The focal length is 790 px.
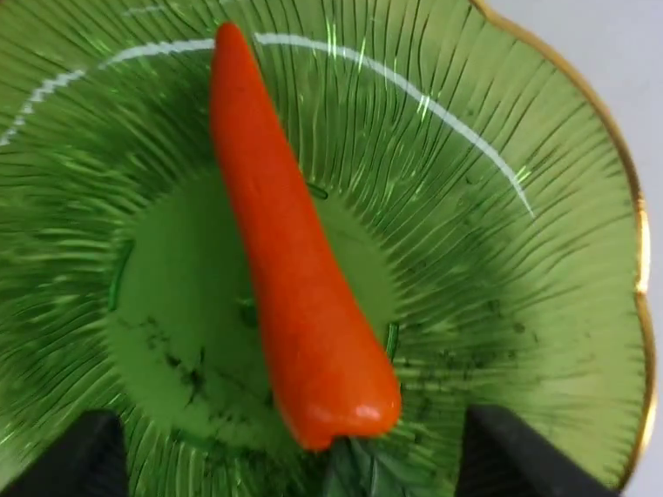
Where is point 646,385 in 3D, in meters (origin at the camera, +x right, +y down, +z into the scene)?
(0.098, 0.043, 0.257)

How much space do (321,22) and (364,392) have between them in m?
0.121

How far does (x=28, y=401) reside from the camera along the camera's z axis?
283 millimetres

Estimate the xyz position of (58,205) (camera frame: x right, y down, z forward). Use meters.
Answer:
(-0.099, -0.016, 0.280)

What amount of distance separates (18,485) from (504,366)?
0.727 ft

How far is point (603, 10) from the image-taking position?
28.9 centimetres

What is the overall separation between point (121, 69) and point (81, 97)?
1.7 centimetres

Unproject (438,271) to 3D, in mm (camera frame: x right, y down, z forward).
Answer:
(39, 8, 292)

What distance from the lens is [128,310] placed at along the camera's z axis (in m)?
0.293

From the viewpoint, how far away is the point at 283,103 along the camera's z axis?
10.93 inches

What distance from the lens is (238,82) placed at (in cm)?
26.1

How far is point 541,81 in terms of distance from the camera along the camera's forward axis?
0.256 metres

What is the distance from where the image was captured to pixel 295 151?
0.943 feet

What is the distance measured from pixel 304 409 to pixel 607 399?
9.8cm

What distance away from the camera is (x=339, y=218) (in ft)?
0.960

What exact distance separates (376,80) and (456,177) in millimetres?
44

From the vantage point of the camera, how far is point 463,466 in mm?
116
